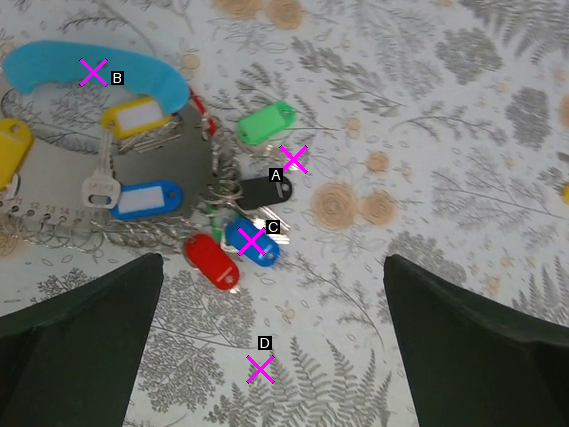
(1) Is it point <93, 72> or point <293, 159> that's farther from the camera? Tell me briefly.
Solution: Checking point <93, 72> against point <293, 159>, the farther from the camera turns out to be point <293, 159>.
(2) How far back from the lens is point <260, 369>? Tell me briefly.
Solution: Measured from the camera, point <260, 369> is 0.282 m away.
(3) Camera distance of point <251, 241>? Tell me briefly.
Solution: From where the picture was taken, point <251, 241> is about 0.271 m away.
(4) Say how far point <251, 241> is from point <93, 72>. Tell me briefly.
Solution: Measured point to point, point <251, 241> and point <93, 72> are 0.159 m apart.
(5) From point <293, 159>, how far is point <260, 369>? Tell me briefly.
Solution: Between point <293, 159> and point <260, 369>, the distance is 0.165 m.
